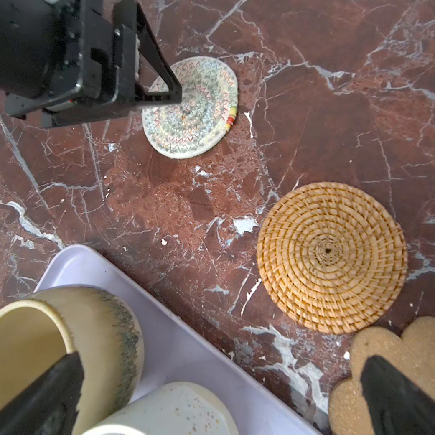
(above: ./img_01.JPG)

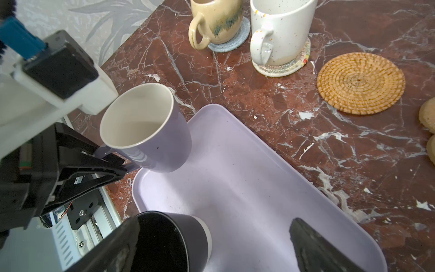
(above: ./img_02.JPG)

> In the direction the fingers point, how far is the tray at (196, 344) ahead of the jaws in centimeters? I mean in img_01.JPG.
9.8 centimeters
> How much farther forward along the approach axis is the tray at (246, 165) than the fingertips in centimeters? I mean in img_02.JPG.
13.7 centimeters
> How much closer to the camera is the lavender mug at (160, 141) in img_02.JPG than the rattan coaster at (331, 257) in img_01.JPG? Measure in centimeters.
5.1 centimeters
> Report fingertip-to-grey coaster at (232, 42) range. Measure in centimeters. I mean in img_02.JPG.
35.1 centimeters
